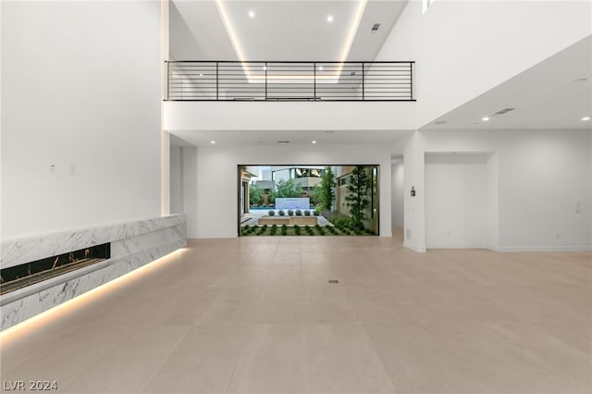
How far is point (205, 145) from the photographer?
30.3 ft

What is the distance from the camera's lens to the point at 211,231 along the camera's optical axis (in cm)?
947

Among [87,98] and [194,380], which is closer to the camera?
[194,380]

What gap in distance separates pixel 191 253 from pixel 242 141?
3587 mm

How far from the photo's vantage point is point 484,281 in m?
4.53

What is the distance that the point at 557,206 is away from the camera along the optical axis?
688 cm

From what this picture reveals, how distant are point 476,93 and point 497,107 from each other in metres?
0.94

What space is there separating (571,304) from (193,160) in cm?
939

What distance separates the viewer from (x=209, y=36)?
7.84 m

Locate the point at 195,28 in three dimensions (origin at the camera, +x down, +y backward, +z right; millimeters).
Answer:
(-4497, -7477, -2674)

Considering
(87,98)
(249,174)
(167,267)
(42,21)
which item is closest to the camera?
(42,21)

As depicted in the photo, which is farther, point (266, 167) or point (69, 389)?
point (266, 167)

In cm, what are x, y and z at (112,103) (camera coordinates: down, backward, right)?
(-161, -482, -315)

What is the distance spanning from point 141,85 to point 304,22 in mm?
4477

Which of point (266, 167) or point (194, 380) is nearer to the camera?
point (194, 380)

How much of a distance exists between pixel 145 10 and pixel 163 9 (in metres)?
0.76

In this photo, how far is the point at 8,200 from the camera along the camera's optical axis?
3.08 metres

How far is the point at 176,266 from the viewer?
561 cm

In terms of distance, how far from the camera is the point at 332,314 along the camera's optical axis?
10.7ft

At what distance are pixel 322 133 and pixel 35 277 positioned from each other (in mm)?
6061

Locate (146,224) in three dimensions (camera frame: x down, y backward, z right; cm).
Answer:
(54, -551, -293)

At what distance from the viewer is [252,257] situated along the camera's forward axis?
6.40 metres

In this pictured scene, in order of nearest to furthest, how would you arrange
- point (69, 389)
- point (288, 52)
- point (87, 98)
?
point (69, 389)
point (87, 98)
point (288, 52)
